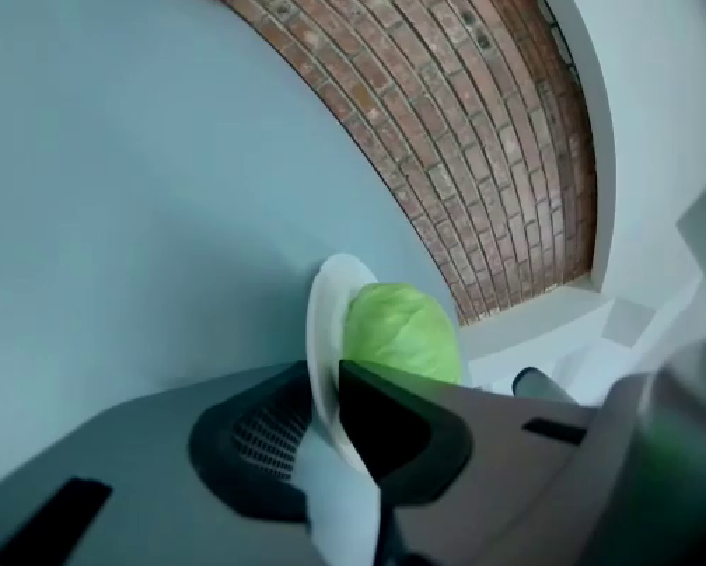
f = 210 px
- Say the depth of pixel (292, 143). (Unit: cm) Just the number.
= 20.7
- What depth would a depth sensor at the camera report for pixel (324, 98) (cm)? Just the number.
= 40.6
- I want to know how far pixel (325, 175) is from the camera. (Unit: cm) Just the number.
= 25.0
